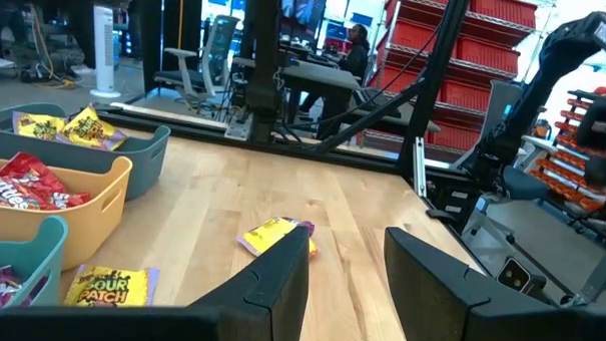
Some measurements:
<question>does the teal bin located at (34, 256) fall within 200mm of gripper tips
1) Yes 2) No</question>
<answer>2</answer>
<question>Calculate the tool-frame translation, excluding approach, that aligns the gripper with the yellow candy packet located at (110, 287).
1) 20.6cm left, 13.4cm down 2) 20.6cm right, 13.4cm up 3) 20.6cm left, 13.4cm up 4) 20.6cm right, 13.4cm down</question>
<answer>1</answer>
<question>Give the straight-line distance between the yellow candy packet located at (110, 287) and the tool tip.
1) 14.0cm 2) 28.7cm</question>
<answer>2</answer>
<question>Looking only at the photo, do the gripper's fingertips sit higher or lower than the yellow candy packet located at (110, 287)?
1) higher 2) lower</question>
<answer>1</answer>
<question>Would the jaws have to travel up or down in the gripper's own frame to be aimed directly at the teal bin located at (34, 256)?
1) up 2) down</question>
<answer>2</answer>
